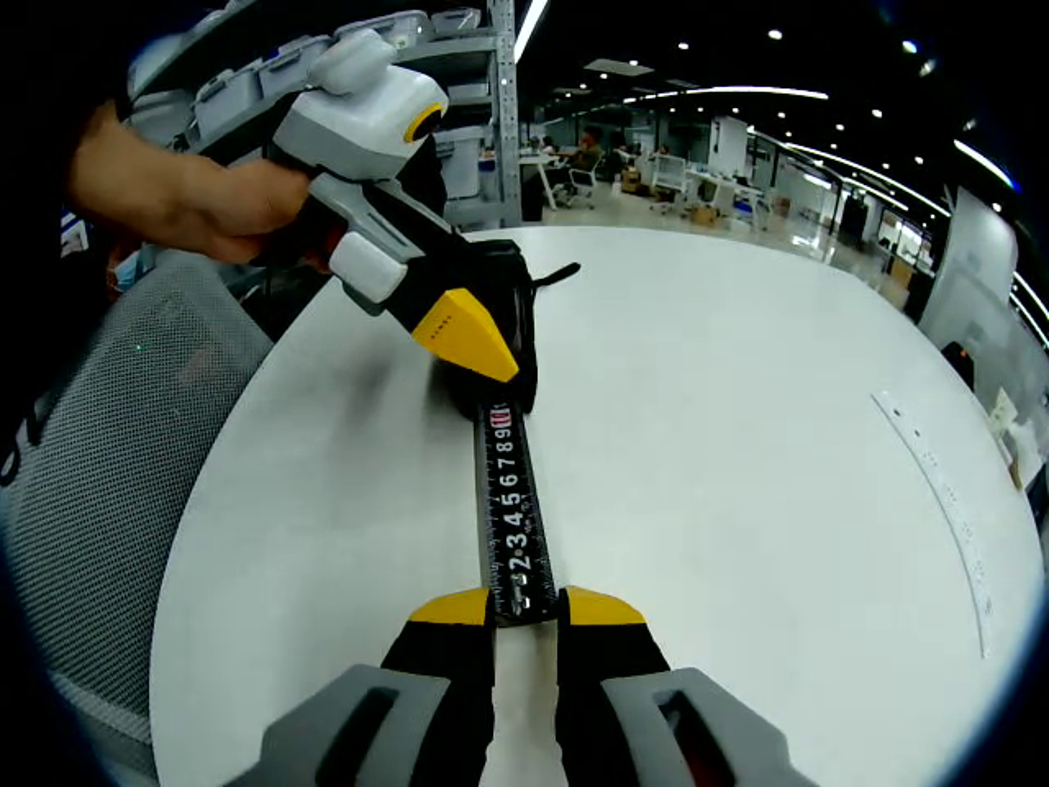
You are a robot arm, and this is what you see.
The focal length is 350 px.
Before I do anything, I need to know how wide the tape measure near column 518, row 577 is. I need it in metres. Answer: 0.022 m
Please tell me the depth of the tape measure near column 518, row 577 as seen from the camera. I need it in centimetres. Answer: 11.3 cm
